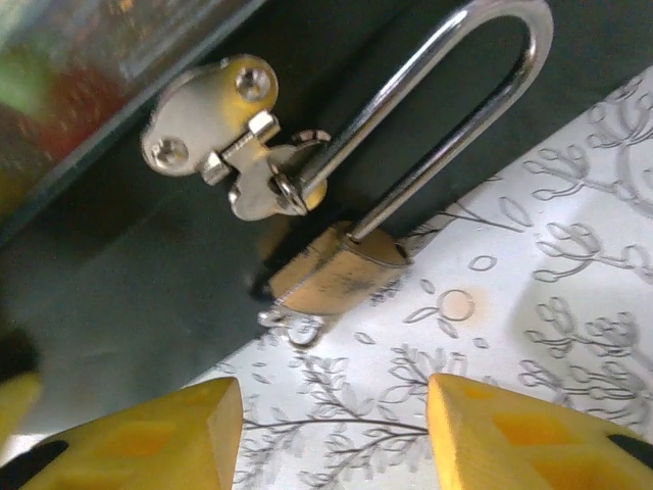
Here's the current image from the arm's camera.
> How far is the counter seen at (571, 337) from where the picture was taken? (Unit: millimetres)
95 mm
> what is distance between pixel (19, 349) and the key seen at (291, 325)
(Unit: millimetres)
71 mm
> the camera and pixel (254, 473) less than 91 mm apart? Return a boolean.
False
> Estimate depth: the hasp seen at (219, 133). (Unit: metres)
0.066 m
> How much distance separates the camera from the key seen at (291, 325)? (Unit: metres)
0.130 m
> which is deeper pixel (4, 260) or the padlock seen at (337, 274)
The padlock seen at (337, 274)
